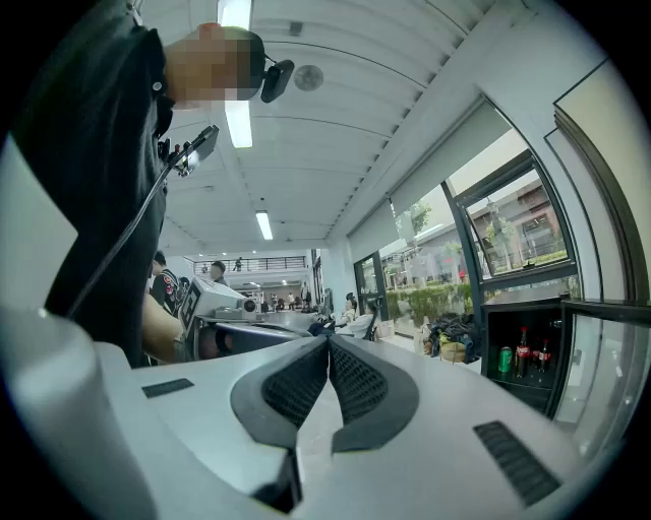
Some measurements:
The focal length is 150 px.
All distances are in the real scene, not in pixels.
Pixel (244, 330) is how far from pixel (309, 196)?

~2.79 meters

depth of pixel (419, 181)

1.57 meters.

What's the distance from my viewpoint to pixel (309, 196)?

Around 2.64 meters.

Can you tell how far pixel (326, 260) is from the camera?

I'd say 4.39 meters.

is pixel (331, 150) behind pixel (244, 330) depth-wise

yes

Please report the distance between the lens and pixel (246, 164).

The depth is 1.71 meters.

Please report the distance between the lens and pixel (441, 307).

About 1.53 meters.

